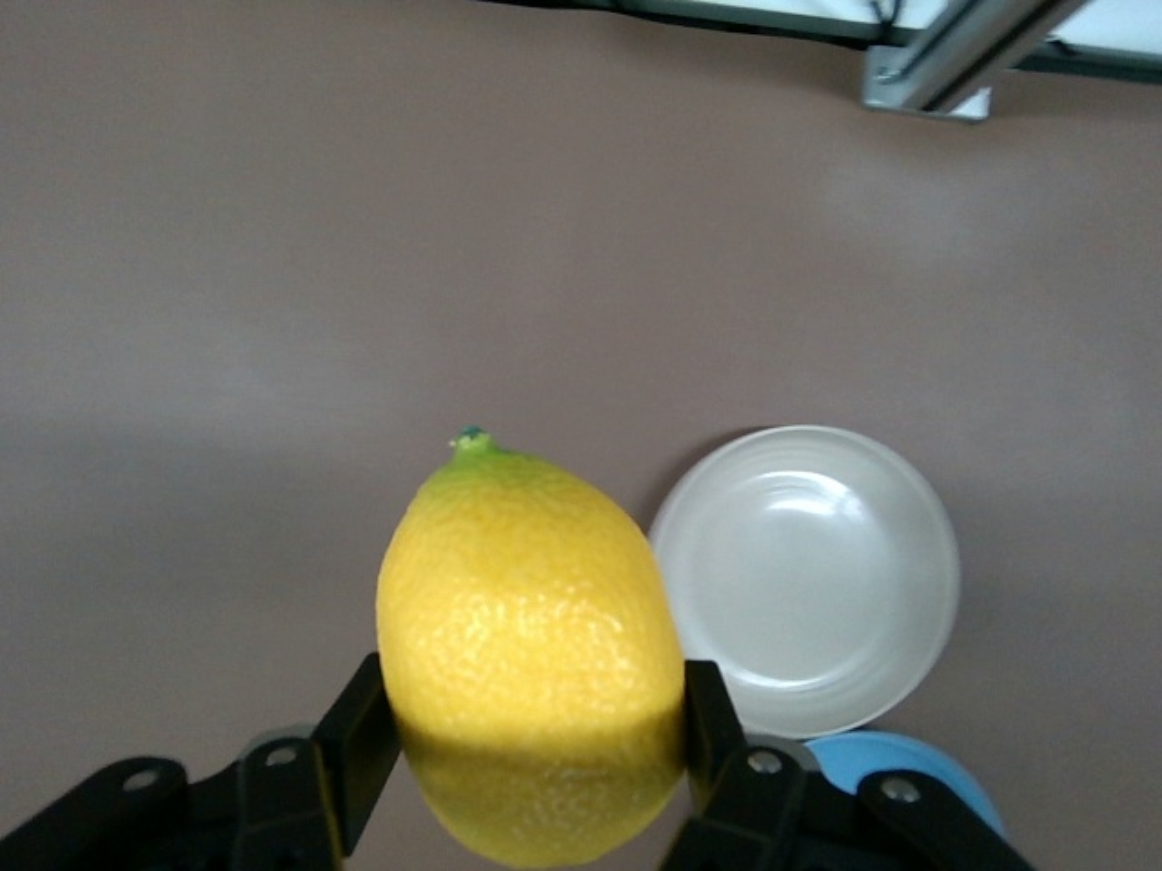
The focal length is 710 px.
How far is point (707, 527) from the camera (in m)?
0.453
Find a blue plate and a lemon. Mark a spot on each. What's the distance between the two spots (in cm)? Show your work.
Blue plate: at (848, 757), depth ≈ 45.8 cm
Lemon: at (531, 654), depth ≈ 13.2 cm
Gap across the image ≈ 24.7 cm
Depth gap = 45.8 - 13.2 = 32.6 cm
Distance = √(gap across the image² + depth gap²) = √(24.7² + 32.6²) = 40.9 cm
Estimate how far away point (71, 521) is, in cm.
44.6
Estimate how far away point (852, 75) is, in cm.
46.4
